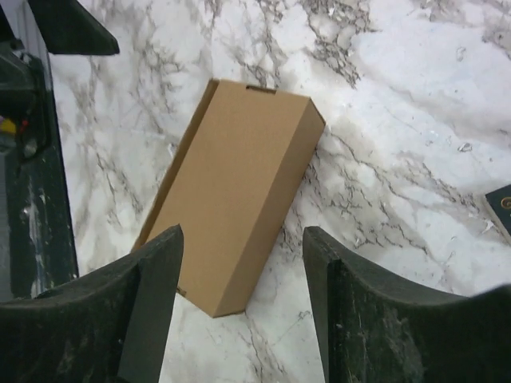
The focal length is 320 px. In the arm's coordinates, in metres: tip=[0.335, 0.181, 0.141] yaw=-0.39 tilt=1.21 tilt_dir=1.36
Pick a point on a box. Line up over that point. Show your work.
Box: at (231, 181)
Going straight down, the gripper lands at: (313, 254)
Error right in the picture: about -0.050 m
Error up in the picture: about 0.055 m
Picture right, in the arm's axes = (cos(yaw), sin(yaw)) = (cos(-0.39), sin(-0.39)) = (0.925, -0.380)
Picture up, in the arm's axes = (-sin(yaw), cos(yaw)) = (0.380, 0.925)
Move = error right * picture right + error up * picture up = -0.050 * (0.925, -0.380) + 0.055 * (0.380, 0.925) = (-0.025, 0.070) m
New position = tip + move = (0.335, 0.181) + (-0.025, 0.070) = (0.310, 0.251) m
Length of the move = sqrt((-0.025)^2 + 0.070^2) = 0.074 m
Lined up before moving (within 0.02 m)? 0.074 >= 0.02, so no
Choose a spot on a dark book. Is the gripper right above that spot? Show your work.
Dark book: at (497, 199)
Going straight down, the gripper lands at: (313, 254)
Error right in the picture: about 0.130 m
Error up in the picture: about 0.028 m
Picture right, in the arm's axes = (cos(yaw), sin(yaw)) = (cos(-0.39), sin(-0.39)) = (0.925, -0.380)
Picture up, in the arm's axes = (-sin(yaw), cos(yaw)) = (0.380, 0.925)
Move = error right * picture right + error up * picture up = 0.130 * (0.925, -0.380) + 0.028 * (0.380, 0.925) = (0.131, -0.023) m
New position = tip + move = (0.335, 0.181) + (0.131, -0.023) = (0.466, 0.158) m
Length of the move = sqrt(0.131^2 + (-0.023)^2) = 0.133 m
Lined up (within 0.02 m)? 0.133 >= 0.02, so no
